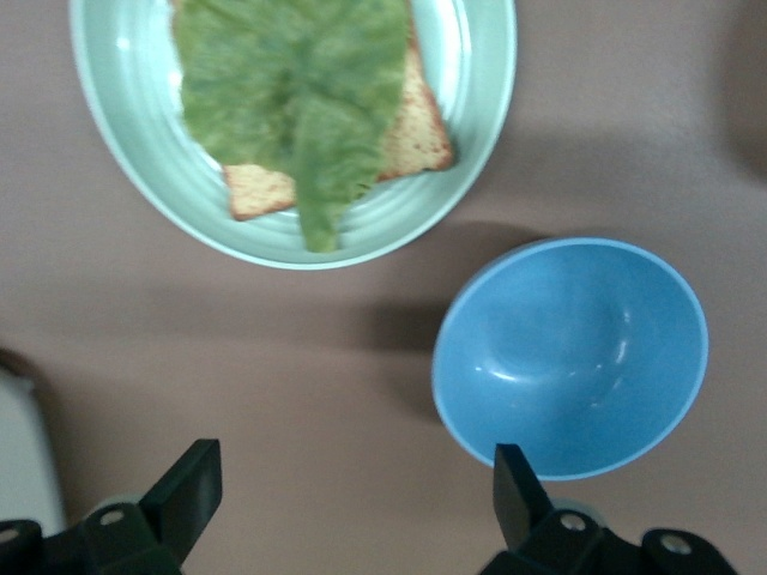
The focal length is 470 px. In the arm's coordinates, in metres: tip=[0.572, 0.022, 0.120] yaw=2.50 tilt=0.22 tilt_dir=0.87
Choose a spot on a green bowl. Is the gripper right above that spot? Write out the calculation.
Green bowl: pixel (128, 72)
Going straight down, the gripper lands at: (372, 332)
Gap right in the image ≈ -0.115 m
Gap up in the image ≈ 0.145 m
Image right, in the arm's axes = (cos(yaw), sin(yaw)) = (cos(2.50), sin(2.50)) = (-0.801, 0.598)
Image up, in the arm's axes = (-sin(yaw), cos(yaw)) = (-0.598, -0.801)
Move = gap right × image right + gap up × image up = -0.115 × (-0.801, 0.598) + 0.145 × (-0.598, -0.801) = (0.005, -0.185) m
New position = tip + move = (0.572, 0.022) + (0.005, -0.185) = (0.577, -0.163) m
Length of the move = √(0.005² + (-0.185)²) = 0.185 m
Lined up (within 0.02 m)? 0.185 ≥ 0.02, so no
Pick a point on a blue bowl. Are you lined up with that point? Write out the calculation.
Blue bowl: pixel (571, 352)
Going straight down, the gripper lands at: (372, 332)
Gap right in the image ≈ 0.119 m
Gap up in the image ≈ -0.011 m
Image right, in the arm's axes = (cos(yaw), sin(yaw)) = (cos(2.50), sin(2.50)) = (-0.801, 0.598)
Image up, in the arm's axes = (-sin(yaw), cos(yaw)) = (-0.598, -0.801)
Move = gap right × image right + gap up × image up = 0.119 × (-0.801, 0.598) + (-0.011) × (-0.598, -0.801) = (-0.089, 0.080) m
New position = tip + move = (0.572, 0.022) + (-0.089, 0.080) = (0.483, 0.102) m
Length of the move = √((-0.089)² + 0.080²) = 0.120 m
Lined up (within 0.02 m)? 0.120 ≥ 0.02, so no
